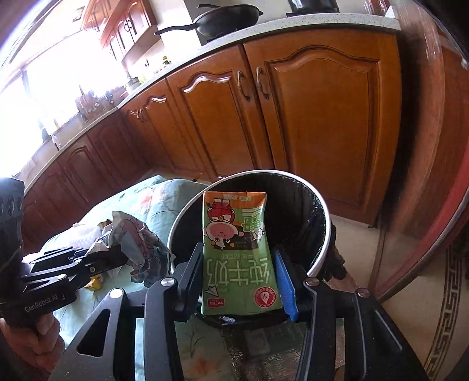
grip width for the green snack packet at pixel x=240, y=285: 0.041 m
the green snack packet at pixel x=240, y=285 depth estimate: 0.097 m
